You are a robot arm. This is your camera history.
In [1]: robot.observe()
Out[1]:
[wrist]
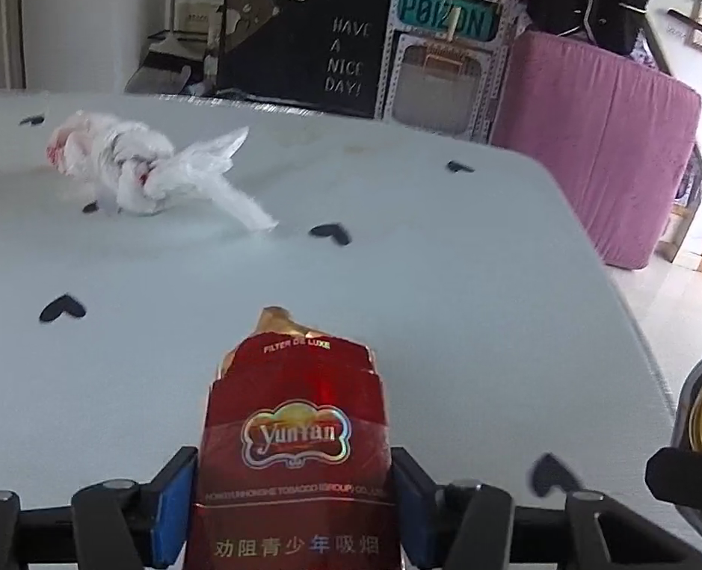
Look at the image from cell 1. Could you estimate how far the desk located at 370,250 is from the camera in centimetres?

35.2

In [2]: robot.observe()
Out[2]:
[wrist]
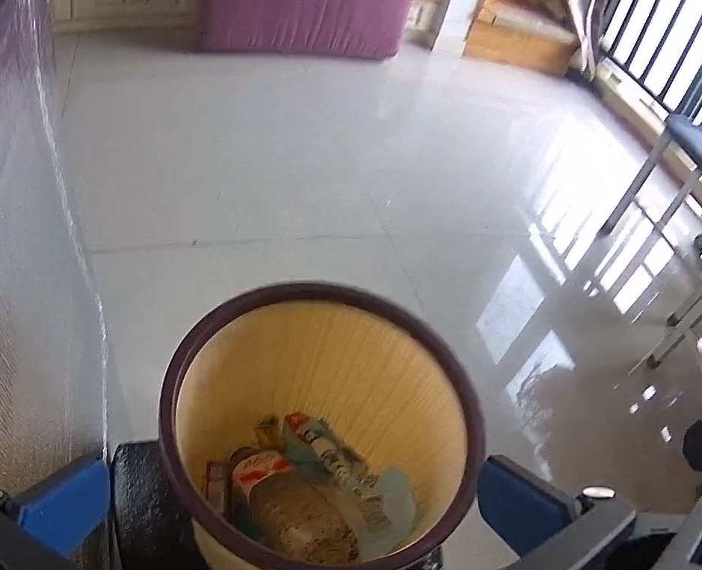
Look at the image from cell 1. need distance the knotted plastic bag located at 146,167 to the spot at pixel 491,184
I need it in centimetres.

28.9

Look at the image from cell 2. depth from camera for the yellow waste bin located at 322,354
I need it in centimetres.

51.4

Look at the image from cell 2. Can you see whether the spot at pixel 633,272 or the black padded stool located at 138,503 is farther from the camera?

spot at pixel 633,272

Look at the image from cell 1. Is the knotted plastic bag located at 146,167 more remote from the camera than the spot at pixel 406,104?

No.

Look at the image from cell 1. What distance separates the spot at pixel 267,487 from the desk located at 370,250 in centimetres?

25.3

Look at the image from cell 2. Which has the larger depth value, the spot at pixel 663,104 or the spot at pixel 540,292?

spot at pixel 663,104

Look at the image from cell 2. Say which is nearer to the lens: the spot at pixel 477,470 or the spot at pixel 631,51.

spot at pixel 477,470

